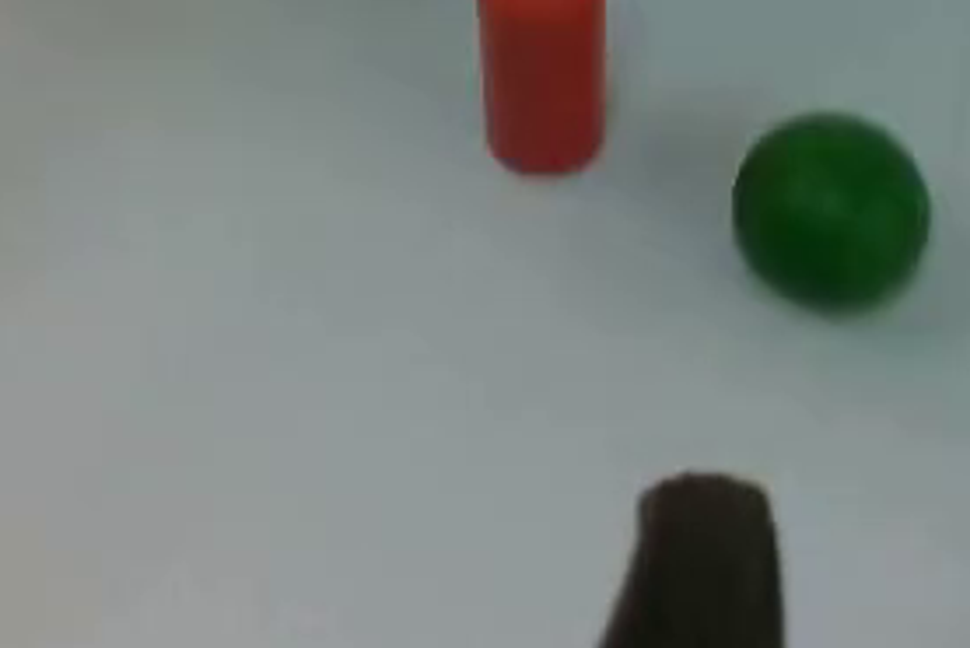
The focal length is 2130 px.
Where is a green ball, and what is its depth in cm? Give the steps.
Pixel: (828, 201)
Endpoints: (733, 213), (929, 213)
Span in pixels = 929 − 733 = 196 px
Real span ≈ 4.2 cm
Distance from the camera = focal length × real span ÷ span in pixels = 2130 × 4.2 ÷ 196 = 45.6 cm
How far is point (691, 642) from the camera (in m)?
0.10
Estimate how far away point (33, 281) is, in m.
0.48
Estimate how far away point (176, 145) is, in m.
0.51
